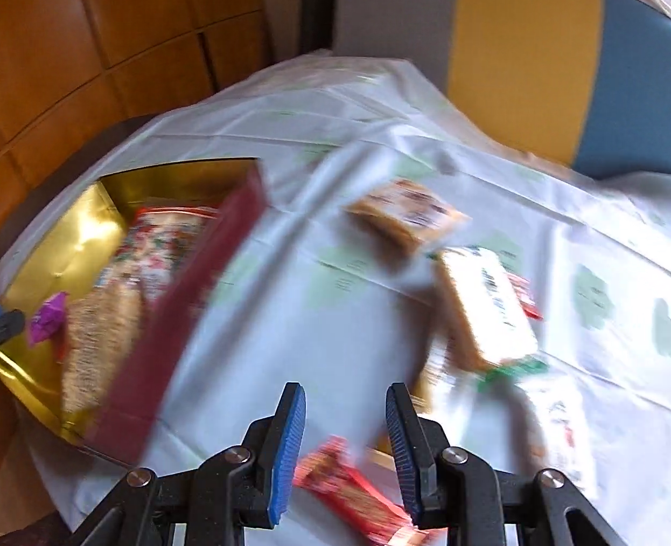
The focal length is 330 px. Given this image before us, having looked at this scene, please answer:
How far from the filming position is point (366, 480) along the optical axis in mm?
143

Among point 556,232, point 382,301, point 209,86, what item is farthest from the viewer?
point 209,86

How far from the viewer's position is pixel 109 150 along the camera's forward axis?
579 millimetres

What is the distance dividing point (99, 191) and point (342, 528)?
1.527ft

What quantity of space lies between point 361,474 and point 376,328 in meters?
0.098

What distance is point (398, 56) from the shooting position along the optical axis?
768 millimetres

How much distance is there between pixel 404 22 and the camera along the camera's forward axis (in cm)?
69.7

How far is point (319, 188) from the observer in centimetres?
31.5

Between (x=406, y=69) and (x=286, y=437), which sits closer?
(x=286, y=437)

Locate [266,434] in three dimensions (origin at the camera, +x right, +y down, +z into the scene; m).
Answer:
(-0.020, 0.046, 0.085)

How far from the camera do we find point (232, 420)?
0.591ft

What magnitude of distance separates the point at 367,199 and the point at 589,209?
254 mm

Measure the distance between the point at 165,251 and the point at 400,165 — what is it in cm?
24.3

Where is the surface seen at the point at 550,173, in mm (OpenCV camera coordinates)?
(495, -244, 629)

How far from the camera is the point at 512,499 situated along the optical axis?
2.17 inches

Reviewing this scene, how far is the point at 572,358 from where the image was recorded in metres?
0.188

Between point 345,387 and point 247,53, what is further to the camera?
point 247,53

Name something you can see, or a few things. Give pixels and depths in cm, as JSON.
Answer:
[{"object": "blurred red wrapper", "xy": [363, 504], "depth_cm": 13.2}]
